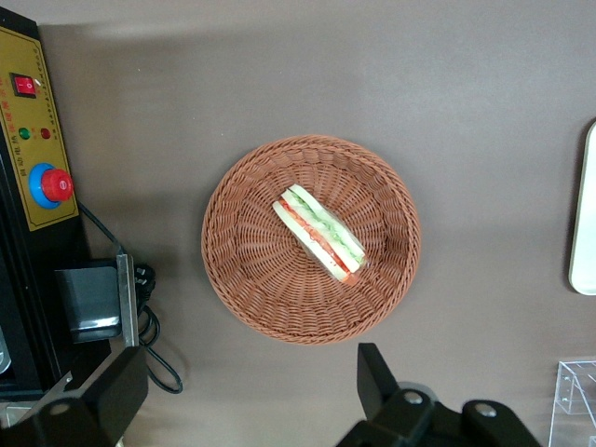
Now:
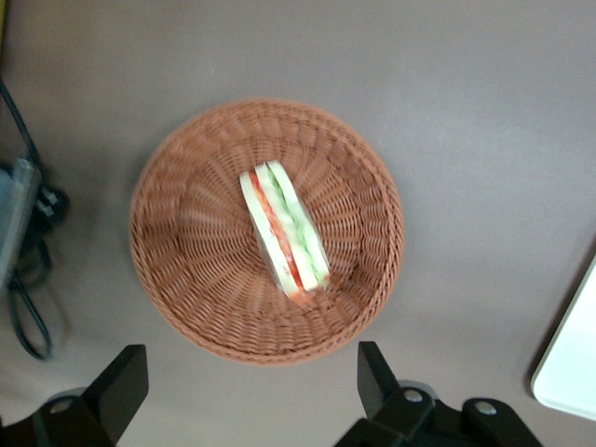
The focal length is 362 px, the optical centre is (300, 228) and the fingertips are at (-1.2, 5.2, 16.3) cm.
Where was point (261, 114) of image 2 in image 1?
[270, 154]
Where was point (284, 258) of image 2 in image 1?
[328, 255]
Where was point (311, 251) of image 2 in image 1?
[346, 243]
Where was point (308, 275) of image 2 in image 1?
[351, 261]
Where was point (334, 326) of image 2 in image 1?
[386, 291]
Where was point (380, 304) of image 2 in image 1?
[415, 262]
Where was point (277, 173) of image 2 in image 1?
[299, 192]
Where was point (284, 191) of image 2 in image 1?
[309, 204]
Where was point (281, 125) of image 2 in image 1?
[288, 154]
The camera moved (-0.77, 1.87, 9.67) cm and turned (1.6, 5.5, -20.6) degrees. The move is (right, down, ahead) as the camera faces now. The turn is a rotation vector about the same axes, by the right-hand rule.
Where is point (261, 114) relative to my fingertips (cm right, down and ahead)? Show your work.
In image 1: (270, 154)
Lens distortion: small
Without the rotation = (270, 154) rotated by (-1.6, -5.5, 20.6) degrees = (262, 152)
Shift in y = 152 - 114 = 38 px
Pixels from centre = 152 - 228 = -76 px
Depth = (focal length · move down - pixels from centre · move ahead) / shift = (362 · 1.87 - (-76) · 9.67) / 38 = (676.94 - (-734.92)) / 38 = 1411.86 / 38 = 37.2 cm
Right of the camera = (x - centre x) · depth / focal length = (261 - 300) · 37.2 / 362 = -4.0 cm
Down from the camera = (y - centre y) · depth / focal length = (114 - 228) · 37.2 / 362 = -11.7 cm
From the fingertips = (right, down, depth) - fingertips = (-4.0, -11.7, 37.2) - (-1.2, 5.2, 16.3) = (-2.8, -16.9, 20.9) cm
Between the fingers? no
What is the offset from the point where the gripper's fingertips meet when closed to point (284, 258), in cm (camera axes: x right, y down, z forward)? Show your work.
In image 1: (328, 255)
Lens distortion: small
Without the rotation = (328, 255) rotated by (-1.6, -5.5, 20.6) degrees = (281, 267)
Shift in y = 267 - 258 = 9 px, too small to triangulate
Estimated depth ≈ 32.7 cm
Right of the camera = (x - centre x) · depth / focal length = (284 - 300) · 32.7 / 362 = -1.4 cm
Down from the camera = (y - centre y) · depth / focal length = (258 - 228) · 32.7 / 362 = 2.7 cm
From the fingertips = (right, down, depth) - fingertips = (-1.4, 2.7, 32.7) - (-1.2, 5.2, 16.3) = (-0.2, -2.5, 16.4) cm
Between the fingers? no
